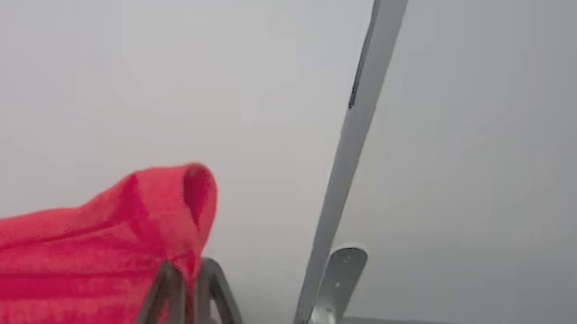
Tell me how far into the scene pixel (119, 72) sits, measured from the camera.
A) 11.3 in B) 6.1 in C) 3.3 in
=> A
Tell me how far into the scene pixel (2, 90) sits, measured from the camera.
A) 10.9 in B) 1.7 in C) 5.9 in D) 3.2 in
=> A
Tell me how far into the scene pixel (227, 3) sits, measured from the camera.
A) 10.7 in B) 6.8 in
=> A
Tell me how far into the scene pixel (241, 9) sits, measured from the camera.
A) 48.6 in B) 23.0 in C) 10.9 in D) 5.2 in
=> C
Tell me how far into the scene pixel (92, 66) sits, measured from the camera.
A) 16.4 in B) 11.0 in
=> B
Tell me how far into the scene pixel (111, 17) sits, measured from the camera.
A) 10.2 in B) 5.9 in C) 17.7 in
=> A
